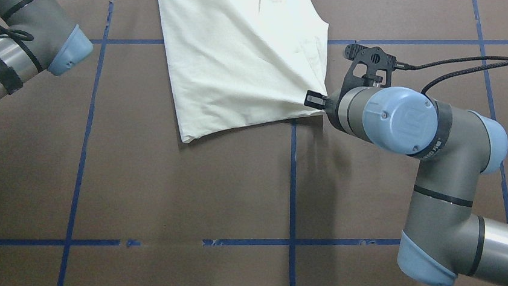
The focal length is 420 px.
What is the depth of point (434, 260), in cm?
51.1
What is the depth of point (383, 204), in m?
0.786
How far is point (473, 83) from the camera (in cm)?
86.7
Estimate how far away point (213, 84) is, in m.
0.826
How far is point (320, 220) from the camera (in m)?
0.769
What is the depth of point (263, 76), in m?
0.850
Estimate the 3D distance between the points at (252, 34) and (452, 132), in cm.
49.3
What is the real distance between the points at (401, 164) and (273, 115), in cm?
26.4
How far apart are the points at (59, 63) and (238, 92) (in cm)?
30.7
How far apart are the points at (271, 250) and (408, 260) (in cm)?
30.2
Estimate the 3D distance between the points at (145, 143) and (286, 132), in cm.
27.2
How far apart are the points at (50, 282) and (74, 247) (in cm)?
6.8
